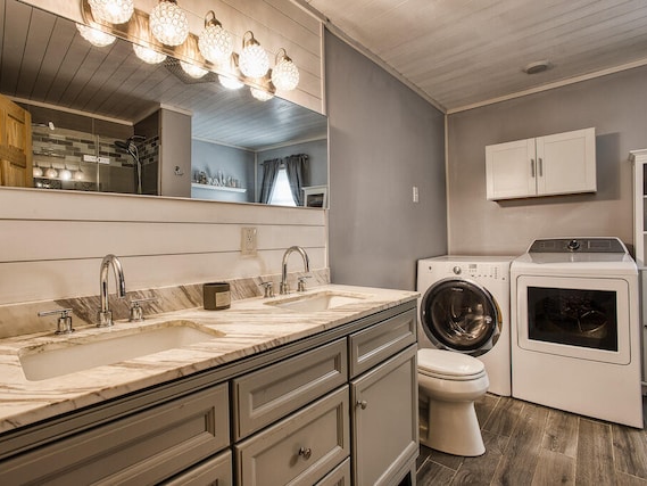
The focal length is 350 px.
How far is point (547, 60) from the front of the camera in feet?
8.78

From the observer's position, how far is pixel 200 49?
4.58ft

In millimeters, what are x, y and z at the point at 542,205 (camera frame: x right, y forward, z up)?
(1901, 3132, 326)

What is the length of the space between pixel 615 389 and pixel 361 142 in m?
2.14

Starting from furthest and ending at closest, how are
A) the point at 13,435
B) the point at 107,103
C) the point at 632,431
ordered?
the point at 632,431
the point at 107,103
the point at 13,435

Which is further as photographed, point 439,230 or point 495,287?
point 439,230

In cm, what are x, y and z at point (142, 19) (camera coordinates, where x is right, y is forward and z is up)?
(-65, 123, 80)

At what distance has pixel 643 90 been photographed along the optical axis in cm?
276

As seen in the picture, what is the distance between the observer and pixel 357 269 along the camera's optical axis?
2.25 metres

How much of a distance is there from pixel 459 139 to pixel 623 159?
4.17 feet

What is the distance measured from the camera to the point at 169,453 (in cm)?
70

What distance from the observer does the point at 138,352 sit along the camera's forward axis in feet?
3.50

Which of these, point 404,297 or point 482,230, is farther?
point 482,230

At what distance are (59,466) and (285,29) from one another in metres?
1.94

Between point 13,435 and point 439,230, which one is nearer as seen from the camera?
point 13,435

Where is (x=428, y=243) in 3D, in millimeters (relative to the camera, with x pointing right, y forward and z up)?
(932, 3182, 0)

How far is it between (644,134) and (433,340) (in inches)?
87.4

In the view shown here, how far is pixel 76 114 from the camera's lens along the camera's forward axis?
3.62 feet

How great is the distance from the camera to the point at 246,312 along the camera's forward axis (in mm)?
1268

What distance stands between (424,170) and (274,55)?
1836mm

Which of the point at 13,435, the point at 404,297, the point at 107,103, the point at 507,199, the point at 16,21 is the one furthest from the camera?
the point at 507,199

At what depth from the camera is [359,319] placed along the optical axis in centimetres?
127

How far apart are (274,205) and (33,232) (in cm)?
96
